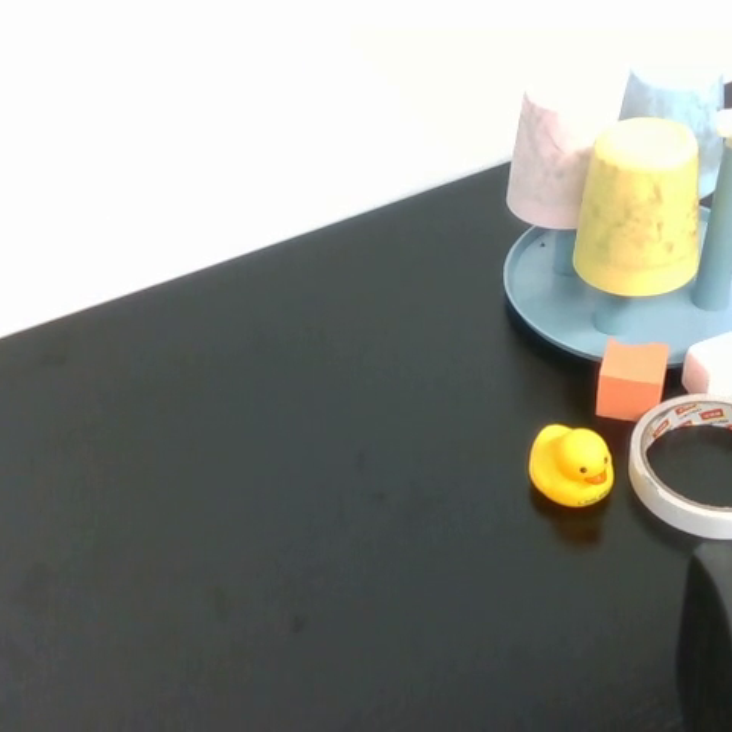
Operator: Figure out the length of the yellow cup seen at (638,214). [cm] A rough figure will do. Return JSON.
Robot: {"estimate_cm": 11}
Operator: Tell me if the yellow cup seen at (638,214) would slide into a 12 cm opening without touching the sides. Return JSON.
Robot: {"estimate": true}
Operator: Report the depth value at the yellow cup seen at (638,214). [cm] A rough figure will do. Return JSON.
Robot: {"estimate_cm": 58}
